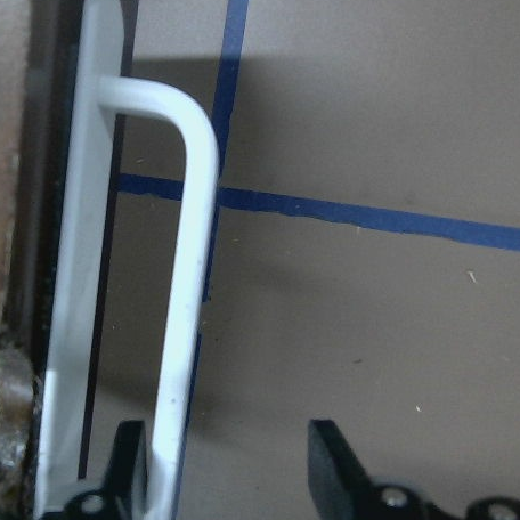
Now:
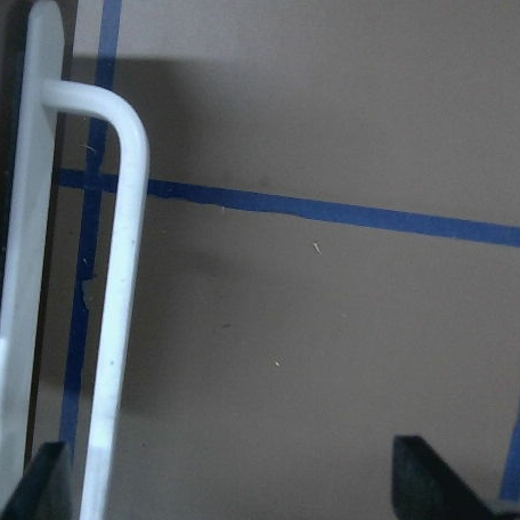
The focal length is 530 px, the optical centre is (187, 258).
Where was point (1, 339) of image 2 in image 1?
[50, 370]
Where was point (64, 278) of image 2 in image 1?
[124, 290]
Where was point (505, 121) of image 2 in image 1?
out of view
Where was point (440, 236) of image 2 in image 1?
out of view
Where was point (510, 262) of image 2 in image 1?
out of view
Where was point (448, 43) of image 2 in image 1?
out of view
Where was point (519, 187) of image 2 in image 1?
out of view
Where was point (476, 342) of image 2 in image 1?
out of view
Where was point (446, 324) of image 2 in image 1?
out of view
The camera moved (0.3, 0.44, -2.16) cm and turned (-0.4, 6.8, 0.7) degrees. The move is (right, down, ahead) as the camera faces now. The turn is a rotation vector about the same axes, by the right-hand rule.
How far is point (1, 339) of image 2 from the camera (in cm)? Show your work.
Same point in image 1: (50, 370)
Lens distortion: small
Corrected for the turn = (50, 370) rotated by (0.4, -6.8, -0.7) degrees = (-18, 373)
Shift in y = 373 - 339 = 34 px
Pixels from centre = 373 - 258 = 115 px
Depth = (focal length × move down - pixels from centre × move ahead) / shift = (530 × 0.44 - 115 × (-2.16)) / 34 = (233.2 - (-248.4)) / 34 = 481.6 / 34 = 14.2 cm
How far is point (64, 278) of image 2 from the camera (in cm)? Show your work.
Same point in image 1: (124, 290)
Lens distortion: small
Corrected for the turn = (124, 290) rotated by (0.4, -6.8, -0.7) degrees = (59, 288)
Shift in y = 288 - 278 = 10 px
Pixels from centre = 288 - 258 = 30 px
Depth = (focal length × move down - pixels from centre × move ahead) / shift = (530 × 0.44 - 30 × (-2.16)) / 10 = (233.2 - (-64.8)) / 10 = 298 / 10 = 29.8 cm
